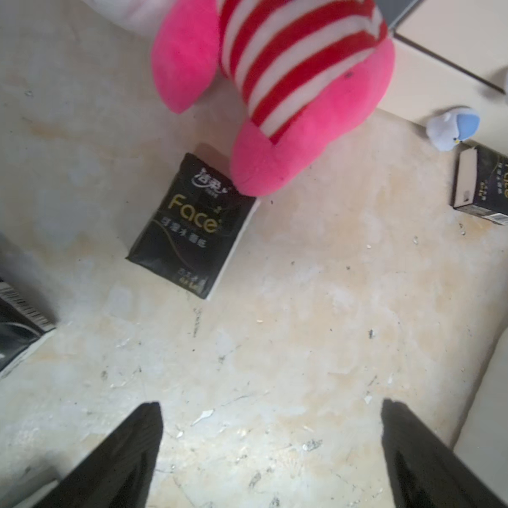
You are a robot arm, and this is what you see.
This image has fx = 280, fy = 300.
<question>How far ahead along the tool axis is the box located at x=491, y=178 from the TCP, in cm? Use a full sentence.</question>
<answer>The gripper's remaining advance to be level with the box located at x=491, y=178 is 16.8 centimeters.</answer>
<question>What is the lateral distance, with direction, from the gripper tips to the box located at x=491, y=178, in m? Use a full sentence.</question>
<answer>The side offset from the fingertips to the box located at x=491, y=178 works out to 0.173 meters right.</answer>
